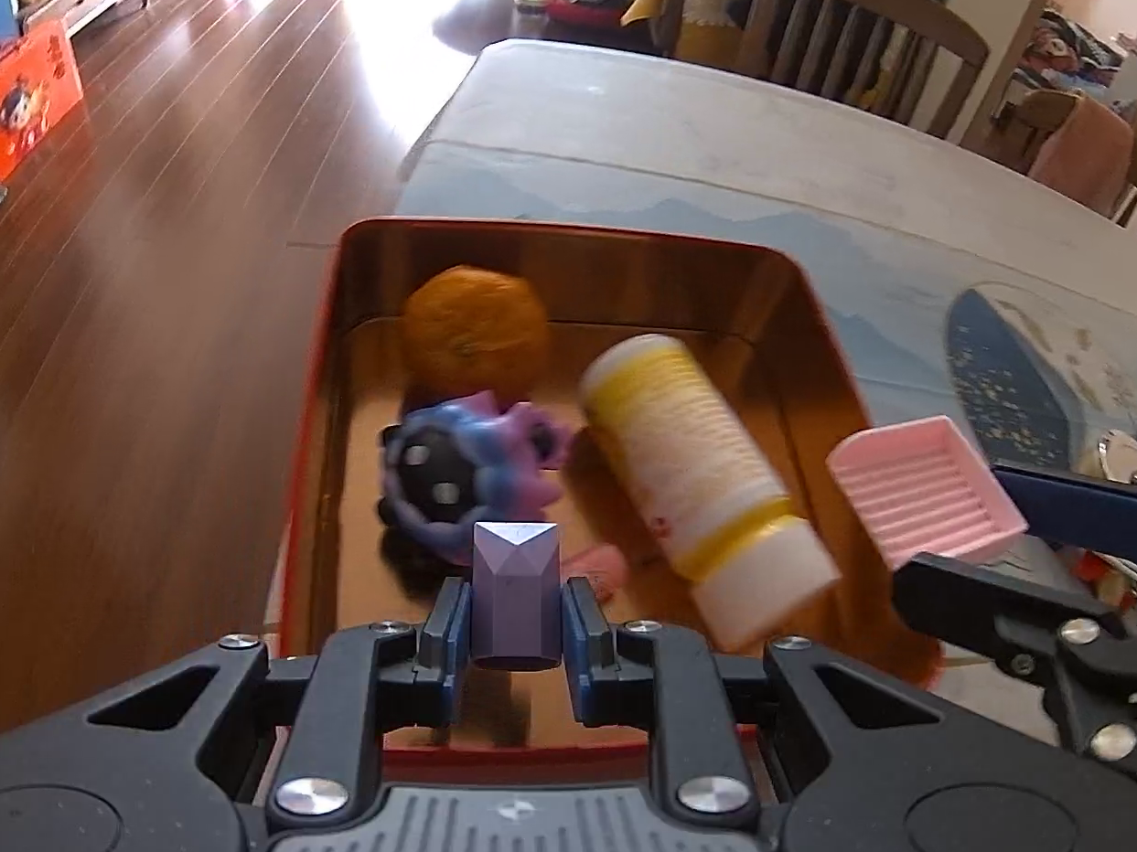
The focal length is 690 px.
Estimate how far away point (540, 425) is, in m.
0.215
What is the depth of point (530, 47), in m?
0.475
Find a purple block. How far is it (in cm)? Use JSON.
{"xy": [518, 586], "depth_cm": 14.3}
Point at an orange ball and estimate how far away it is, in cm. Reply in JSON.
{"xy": [477, 329], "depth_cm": 22.3}
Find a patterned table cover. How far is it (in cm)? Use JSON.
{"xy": [1025, 334], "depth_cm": 36.1}
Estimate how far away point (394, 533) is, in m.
0.227
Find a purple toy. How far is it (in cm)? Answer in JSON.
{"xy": [467, 462], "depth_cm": 19.5}
